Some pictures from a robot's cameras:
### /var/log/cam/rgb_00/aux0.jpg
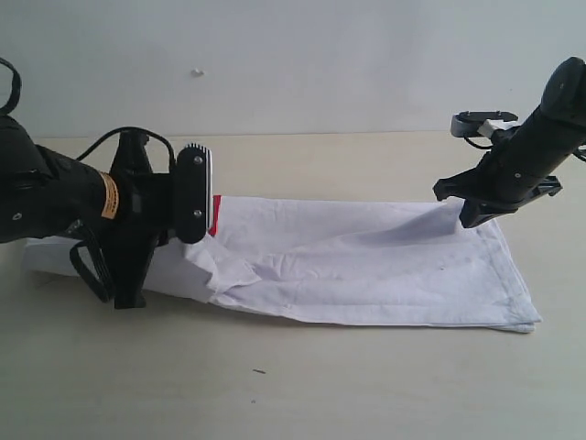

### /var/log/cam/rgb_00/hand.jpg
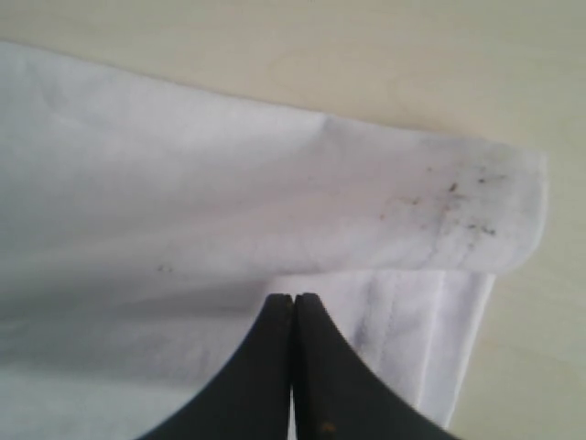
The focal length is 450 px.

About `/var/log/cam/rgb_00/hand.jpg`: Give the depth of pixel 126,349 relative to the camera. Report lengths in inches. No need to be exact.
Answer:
Maybe 6in.
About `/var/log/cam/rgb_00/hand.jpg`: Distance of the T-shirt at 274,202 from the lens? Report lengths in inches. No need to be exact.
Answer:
Depth: 6in.
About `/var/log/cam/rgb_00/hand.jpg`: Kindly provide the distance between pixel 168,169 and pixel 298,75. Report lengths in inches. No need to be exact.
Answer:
Approximately 2in.
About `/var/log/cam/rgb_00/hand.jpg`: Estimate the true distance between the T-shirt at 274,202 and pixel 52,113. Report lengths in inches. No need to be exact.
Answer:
Approximately 3in.
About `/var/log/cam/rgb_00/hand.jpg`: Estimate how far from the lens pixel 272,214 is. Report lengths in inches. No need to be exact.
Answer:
5in or so.
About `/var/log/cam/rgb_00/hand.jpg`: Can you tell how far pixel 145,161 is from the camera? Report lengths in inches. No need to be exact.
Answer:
Close to 6in.
